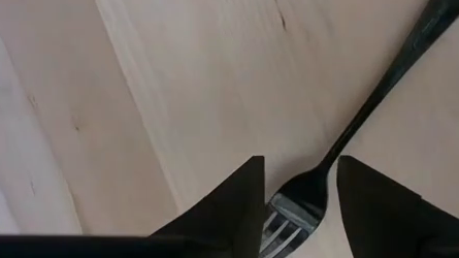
1. Camera-to-dark utensil range?
14.7 centimetres
